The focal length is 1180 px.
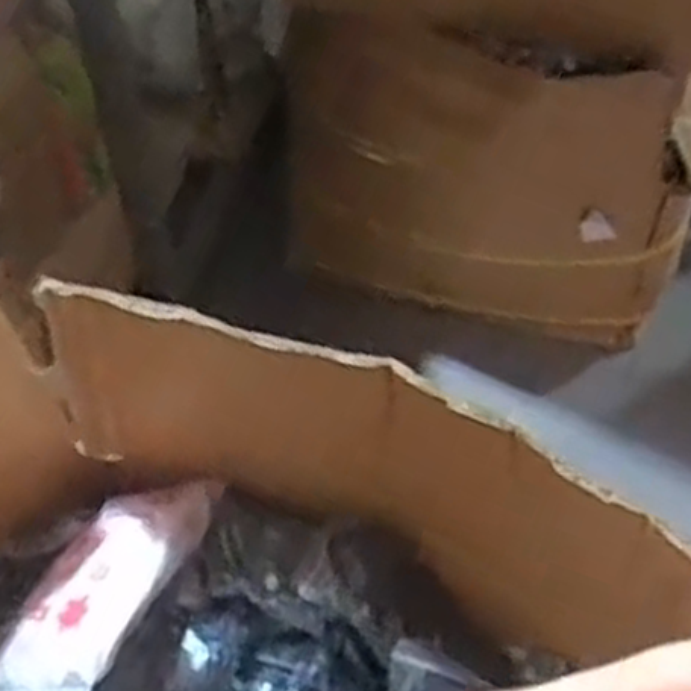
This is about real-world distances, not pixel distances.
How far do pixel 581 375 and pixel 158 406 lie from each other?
972mm

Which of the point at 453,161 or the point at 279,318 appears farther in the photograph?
the point at 279,318

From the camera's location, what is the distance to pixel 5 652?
782 millimetres

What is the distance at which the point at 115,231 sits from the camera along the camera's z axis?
1558 mm

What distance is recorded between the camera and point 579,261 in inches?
60.97

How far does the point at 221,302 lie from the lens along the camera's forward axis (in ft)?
5.345

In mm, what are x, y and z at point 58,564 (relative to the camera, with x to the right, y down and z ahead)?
(-202, 154, 833)

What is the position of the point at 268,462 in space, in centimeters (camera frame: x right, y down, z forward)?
(-5.4, 8.2, 84.0)

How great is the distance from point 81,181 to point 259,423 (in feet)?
2.630

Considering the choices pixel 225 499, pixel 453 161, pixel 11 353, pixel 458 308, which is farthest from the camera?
pixel 458 308

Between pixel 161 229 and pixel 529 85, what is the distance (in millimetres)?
528

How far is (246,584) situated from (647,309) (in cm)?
99.6

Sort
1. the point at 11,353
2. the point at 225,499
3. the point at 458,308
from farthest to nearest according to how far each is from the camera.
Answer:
the point at 458,308 → the point at 225,499 → the point at 11,353

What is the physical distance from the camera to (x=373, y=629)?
0.809m

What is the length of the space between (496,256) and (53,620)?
908mm

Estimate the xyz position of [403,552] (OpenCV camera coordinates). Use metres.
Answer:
(0.041, 0.148, 0.870)

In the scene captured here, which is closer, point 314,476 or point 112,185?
point 314,476

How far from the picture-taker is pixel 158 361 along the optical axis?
0.766 m

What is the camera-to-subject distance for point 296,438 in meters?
0.814

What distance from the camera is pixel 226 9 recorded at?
1.895 m

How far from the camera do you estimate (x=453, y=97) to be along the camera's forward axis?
1364 mm

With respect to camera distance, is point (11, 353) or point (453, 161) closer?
point (11, 353)

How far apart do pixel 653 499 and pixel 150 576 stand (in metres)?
0.885
